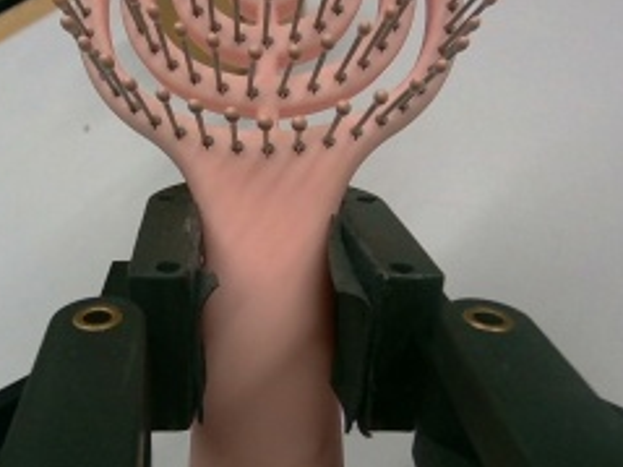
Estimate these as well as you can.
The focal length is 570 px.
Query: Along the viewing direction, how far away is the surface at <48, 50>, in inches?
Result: It's roughly 13.6 in from the lens.
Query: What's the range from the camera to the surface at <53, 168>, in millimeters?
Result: 260 mm, roughly.
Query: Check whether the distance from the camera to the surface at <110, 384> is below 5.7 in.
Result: yes
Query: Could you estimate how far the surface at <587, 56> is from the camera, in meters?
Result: Roughly 0.272 m from the viewpoint.
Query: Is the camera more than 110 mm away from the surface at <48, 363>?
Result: no
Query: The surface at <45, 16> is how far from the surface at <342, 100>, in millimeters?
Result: Best guess: 372 mm.
